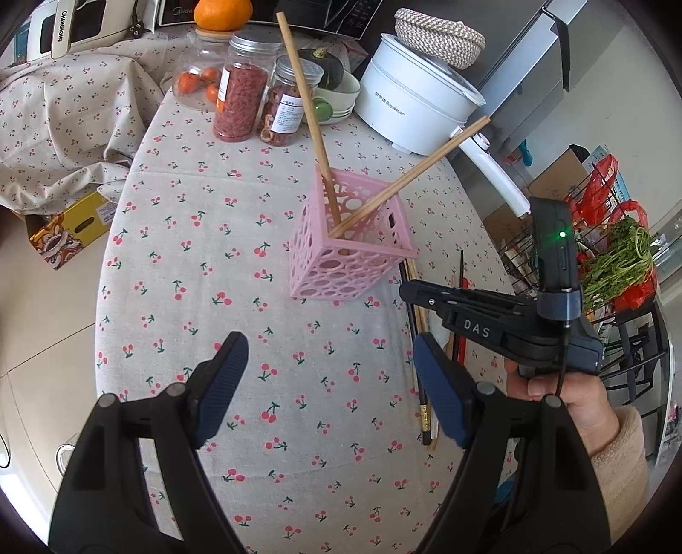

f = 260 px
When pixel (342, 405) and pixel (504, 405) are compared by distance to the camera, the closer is pixel (504, 405).
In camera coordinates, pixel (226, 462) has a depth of 6 inches.
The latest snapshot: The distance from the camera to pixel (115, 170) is 14 inches.
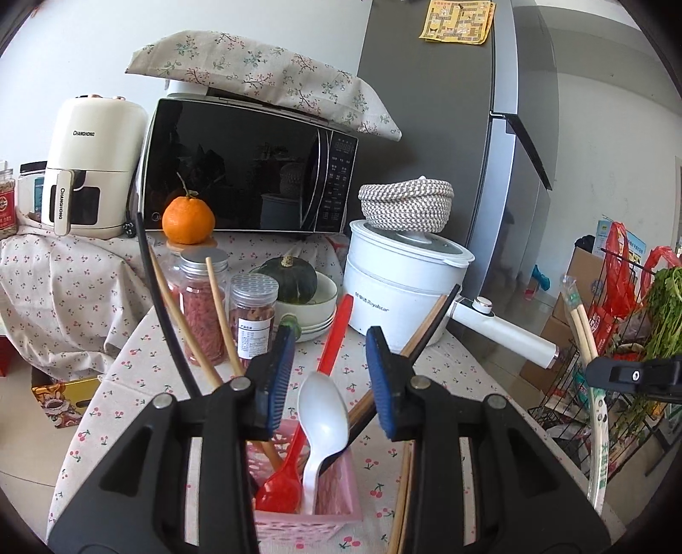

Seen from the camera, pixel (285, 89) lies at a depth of 16 inches.
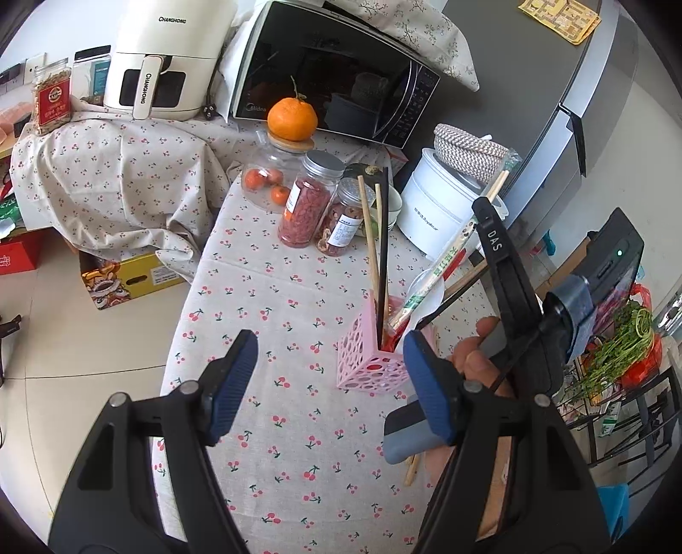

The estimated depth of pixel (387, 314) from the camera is 11 inches.
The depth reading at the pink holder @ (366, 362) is 9 inches.
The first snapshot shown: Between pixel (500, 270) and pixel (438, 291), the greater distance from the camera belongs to pixel (500, 270).
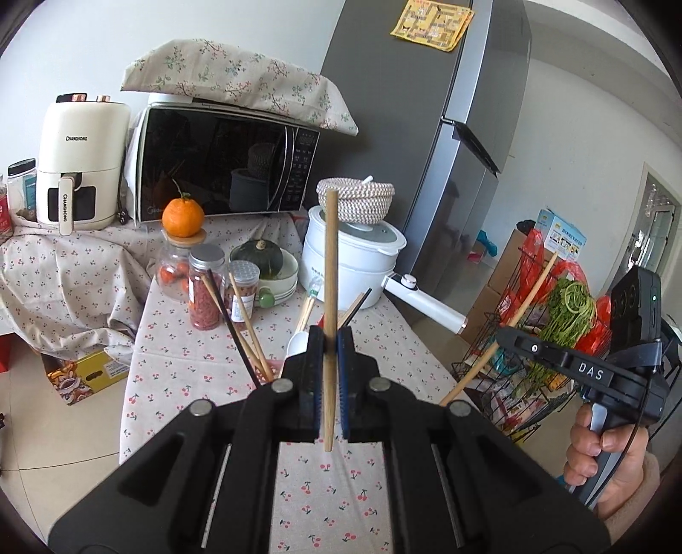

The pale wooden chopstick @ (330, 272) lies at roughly 5 inches from the camera.
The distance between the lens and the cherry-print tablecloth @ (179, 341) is 15 inches.
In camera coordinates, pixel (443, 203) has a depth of 26 inches.
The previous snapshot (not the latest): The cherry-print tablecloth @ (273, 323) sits 12 inches from the camera.
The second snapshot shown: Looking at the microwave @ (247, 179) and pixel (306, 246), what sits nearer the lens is the microwave @ (247, 179).
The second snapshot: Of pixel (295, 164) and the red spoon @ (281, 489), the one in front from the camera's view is the red spoon @ (281, 489).
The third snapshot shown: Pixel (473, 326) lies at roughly 18 inches from the camera.
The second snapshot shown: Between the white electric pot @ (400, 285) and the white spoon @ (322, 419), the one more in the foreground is the white spoon.
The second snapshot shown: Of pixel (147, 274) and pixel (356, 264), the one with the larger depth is pixel (356, 264).
